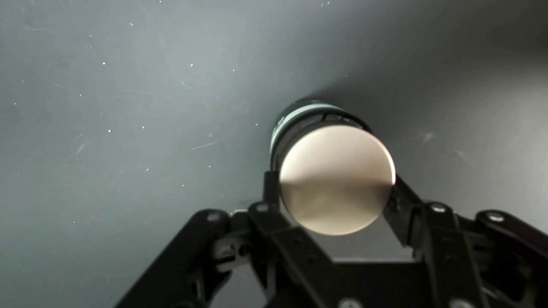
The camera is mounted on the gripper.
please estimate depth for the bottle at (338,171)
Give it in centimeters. 15
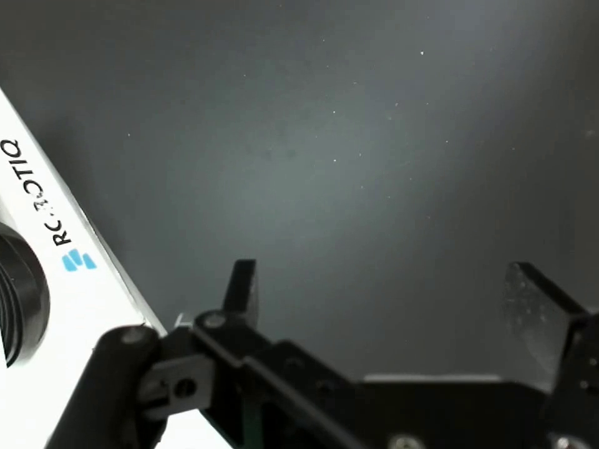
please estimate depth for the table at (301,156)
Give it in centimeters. 56
